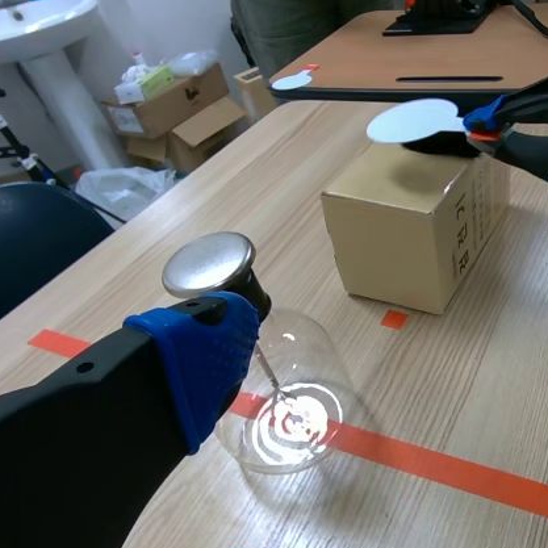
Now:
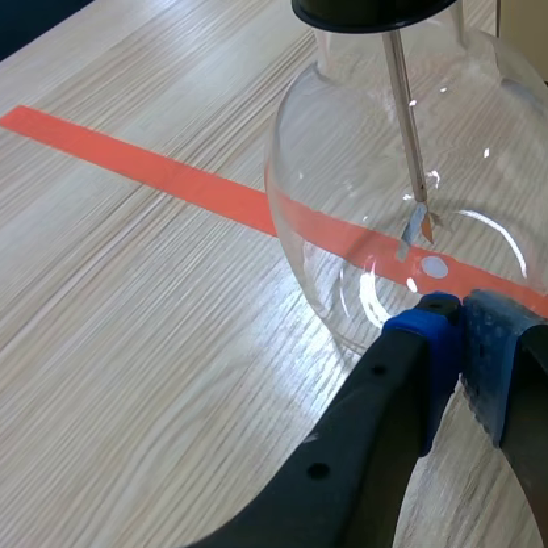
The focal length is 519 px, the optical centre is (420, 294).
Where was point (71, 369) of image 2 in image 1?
hidden
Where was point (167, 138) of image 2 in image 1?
hidden
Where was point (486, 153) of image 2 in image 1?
[291, 369]
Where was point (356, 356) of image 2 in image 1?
[250, 471]
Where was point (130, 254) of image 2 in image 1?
hidden
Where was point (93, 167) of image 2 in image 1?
hidden
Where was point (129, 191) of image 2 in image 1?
hidden
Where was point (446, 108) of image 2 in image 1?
[268, 355]
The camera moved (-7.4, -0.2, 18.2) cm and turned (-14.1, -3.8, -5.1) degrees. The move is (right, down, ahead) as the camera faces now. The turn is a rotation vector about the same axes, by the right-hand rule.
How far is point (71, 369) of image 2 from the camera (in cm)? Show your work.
Match in image 1: hidden, so can't triangulate
Estimated depth ≈ 20.2 cm
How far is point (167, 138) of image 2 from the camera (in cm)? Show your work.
Match in image 1: hidden, so can't triangulate
Estimated depth ≈ 27.7 cm
